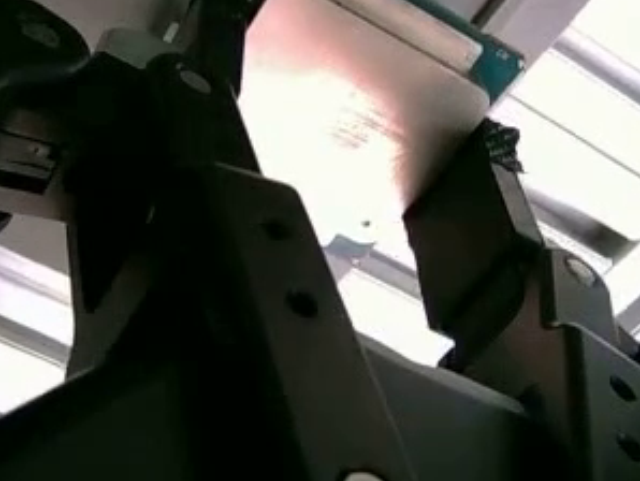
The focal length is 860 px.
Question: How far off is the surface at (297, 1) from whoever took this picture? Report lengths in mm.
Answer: Close to 128 millimeters.

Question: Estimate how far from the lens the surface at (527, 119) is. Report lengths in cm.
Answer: It's roughly 21 centimeters from the lens.

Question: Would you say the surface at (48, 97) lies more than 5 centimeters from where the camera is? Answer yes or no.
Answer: Yes

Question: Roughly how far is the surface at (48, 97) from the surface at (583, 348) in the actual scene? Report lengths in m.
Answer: That's roughly 0.07 meters.

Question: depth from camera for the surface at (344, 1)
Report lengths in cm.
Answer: 13 centimeters.

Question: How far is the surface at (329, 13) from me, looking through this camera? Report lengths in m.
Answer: That's 0.13 meters.

